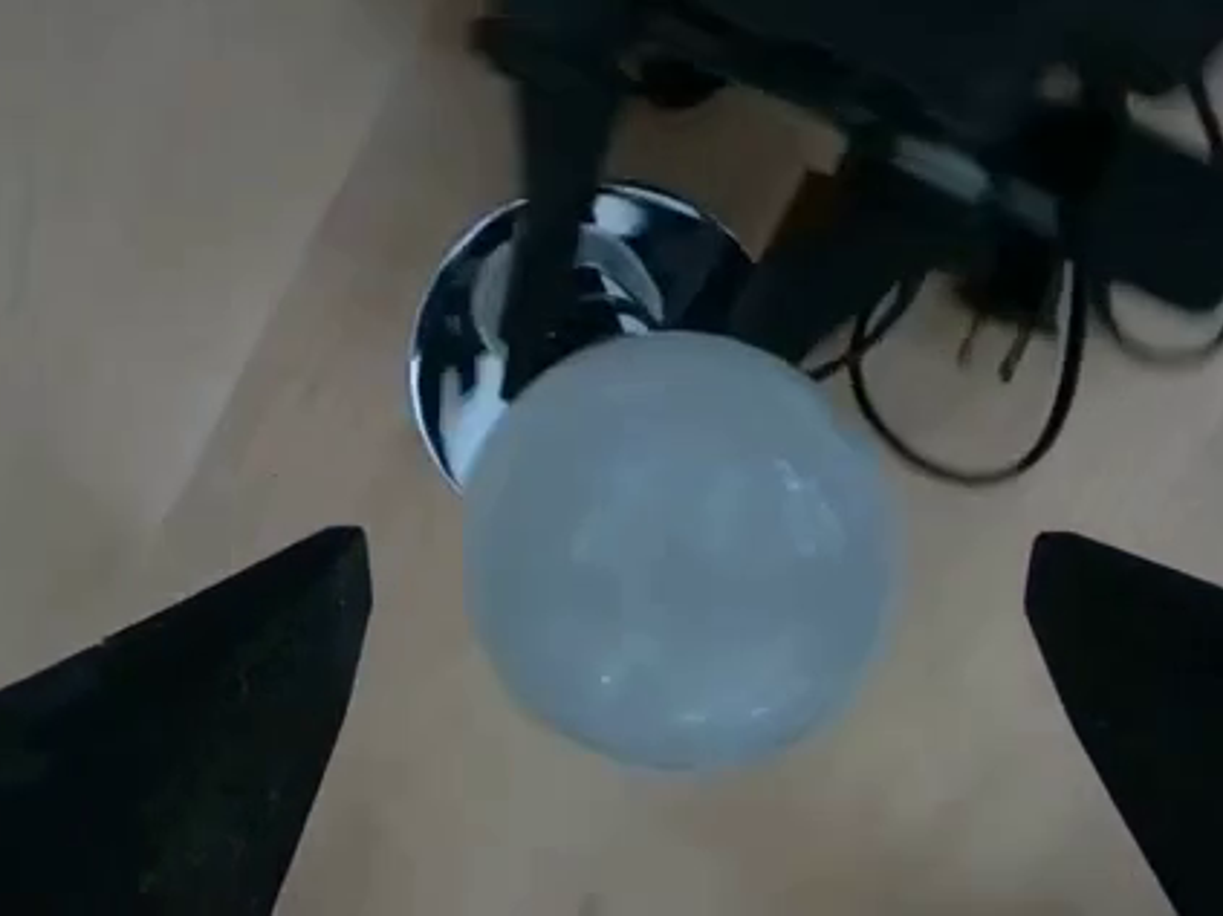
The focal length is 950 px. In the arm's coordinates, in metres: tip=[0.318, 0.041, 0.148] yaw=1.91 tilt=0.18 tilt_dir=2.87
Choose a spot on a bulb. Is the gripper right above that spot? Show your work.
Bulb: at (680, 501)
Where the gripper would land: (586, 343)
Gap right in the picture ≈ 0.003 m
Gap up in the picture ≈ -0.001 m
Picture right, in the arm's axes = (cos(yaw), sin(yaw)) = (cos(1.91), sin(1.91)) = (-0.333, 0.943)
Picture up, in the arm's axes = (-sin(yaw), cos(yaw)) = (-0.943, -0.333)
Move = gap right * picture right + gap up * picture up = 0.003 * (-0.333, 0.943) + (-0.001) * (-0.943, -0.333) = (0.000, 0.003) m
Goal = tip + move = (0.318, 0.041) + (0.000, 0.003) = (0.318, 0.044) m
Distance to move = sqrt(0.000^2 + 0.003^2) = 0.003 m
Lined up (within 0.02 m)? 0.003 < 0.02, so yes
